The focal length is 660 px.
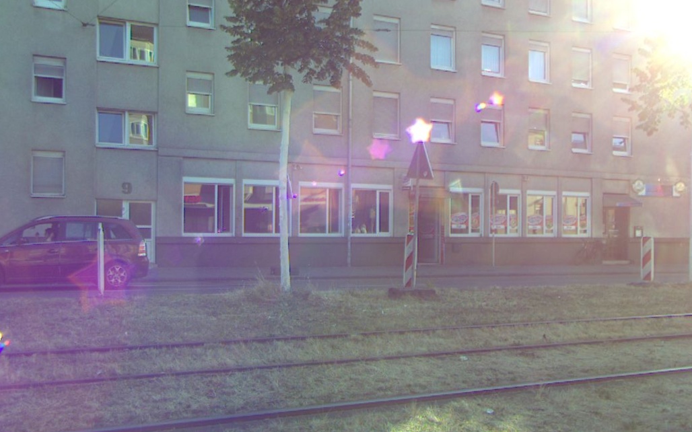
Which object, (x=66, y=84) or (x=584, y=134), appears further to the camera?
(x=584, y=134)

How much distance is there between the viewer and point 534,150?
29118mm

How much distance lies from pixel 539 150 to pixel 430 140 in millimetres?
5644

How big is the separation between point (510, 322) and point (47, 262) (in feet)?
30.6

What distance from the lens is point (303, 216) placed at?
32667mm

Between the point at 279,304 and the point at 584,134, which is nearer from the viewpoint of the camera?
the point at 279,304

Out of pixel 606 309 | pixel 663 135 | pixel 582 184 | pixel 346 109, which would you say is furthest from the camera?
pixel 663 135

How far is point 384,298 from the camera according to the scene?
37.7 ft

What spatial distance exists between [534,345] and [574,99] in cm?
2428

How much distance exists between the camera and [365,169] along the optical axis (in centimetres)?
2473

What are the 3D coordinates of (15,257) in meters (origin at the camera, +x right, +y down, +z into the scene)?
(-7.09, 0.86, 13.35)

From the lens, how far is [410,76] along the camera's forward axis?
25.7 metres

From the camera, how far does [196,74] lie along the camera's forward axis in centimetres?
2115

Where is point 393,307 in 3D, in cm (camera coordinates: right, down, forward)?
(72, 141, 1098)

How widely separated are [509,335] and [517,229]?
811 inches

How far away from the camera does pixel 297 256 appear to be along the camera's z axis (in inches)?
912

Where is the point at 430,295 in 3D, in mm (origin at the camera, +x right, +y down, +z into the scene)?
(1455, 1365, 12170)

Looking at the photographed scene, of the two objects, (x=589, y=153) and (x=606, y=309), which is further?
(x=589, y=153)

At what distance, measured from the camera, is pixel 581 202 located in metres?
30.9

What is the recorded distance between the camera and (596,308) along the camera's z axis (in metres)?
11.9

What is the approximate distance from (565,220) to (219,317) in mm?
24034

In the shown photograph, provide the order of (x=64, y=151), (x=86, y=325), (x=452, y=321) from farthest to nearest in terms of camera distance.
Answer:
(x=64, y=151) → (x=452, y=321) → (x=86, y=325)

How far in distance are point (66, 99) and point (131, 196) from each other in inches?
136
